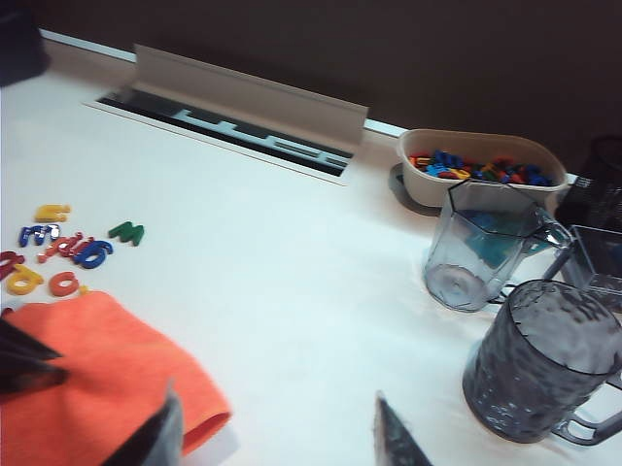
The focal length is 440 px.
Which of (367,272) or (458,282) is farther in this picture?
(367,272)

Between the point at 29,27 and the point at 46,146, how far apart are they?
222 millimetres

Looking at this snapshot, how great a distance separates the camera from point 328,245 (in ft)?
1.513

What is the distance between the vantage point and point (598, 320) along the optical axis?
1.007 ft

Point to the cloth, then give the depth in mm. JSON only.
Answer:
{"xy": [86, 374], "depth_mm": 249}

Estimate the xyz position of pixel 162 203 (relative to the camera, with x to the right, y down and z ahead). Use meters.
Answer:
(-0.168, -0.031, 0.483)

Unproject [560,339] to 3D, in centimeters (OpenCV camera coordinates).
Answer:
(18.3, 8.1, 33.4)

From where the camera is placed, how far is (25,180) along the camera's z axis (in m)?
0.486

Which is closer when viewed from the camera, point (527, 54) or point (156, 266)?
point (156, 266)

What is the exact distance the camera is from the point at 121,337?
0.908ft

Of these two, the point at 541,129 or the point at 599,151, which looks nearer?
the point at 599,151

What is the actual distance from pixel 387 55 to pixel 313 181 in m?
0.190

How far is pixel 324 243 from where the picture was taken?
0.463m

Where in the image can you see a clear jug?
[477,253]

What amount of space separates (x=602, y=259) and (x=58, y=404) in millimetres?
464

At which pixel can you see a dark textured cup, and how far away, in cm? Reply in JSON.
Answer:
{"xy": [544, 360], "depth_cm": 26.8}

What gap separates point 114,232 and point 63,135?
0.212 meters

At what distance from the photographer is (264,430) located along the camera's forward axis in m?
0.311

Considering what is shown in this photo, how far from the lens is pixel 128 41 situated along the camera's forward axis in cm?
71.0

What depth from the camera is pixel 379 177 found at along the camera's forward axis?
569 millimetres

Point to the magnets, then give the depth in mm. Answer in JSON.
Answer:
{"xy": [54, 247], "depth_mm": 415}
